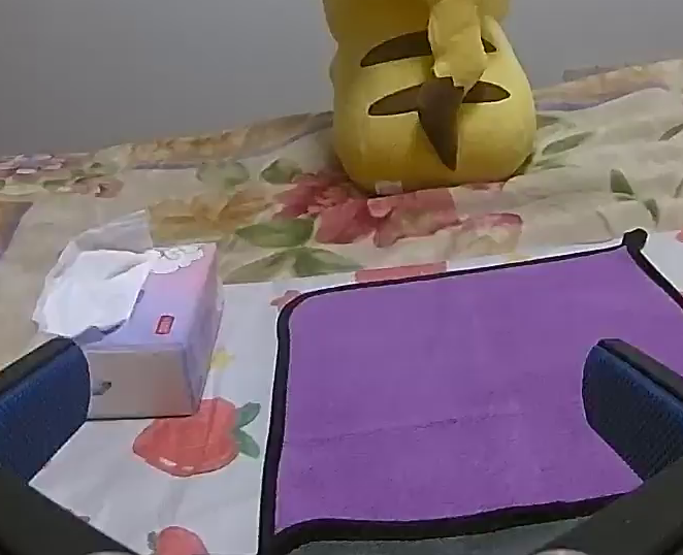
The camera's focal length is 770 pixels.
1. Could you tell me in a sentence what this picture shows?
Two gripper fingers reach over a purple cloth with black edging, with a pack of tissues to the left and a yellow plush toy behind on floral fabric.
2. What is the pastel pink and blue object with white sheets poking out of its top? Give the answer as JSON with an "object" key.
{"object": "pack of tissues"}
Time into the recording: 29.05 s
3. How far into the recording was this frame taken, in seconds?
29.05 s
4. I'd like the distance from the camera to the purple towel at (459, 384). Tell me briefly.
Looking through the camera, the purple towel at (459, 384) is about 474 mm away.
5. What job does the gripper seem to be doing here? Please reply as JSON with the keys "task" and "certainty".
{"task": "possibly handling or folding the cloth laid out in front of it", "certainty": "low"}
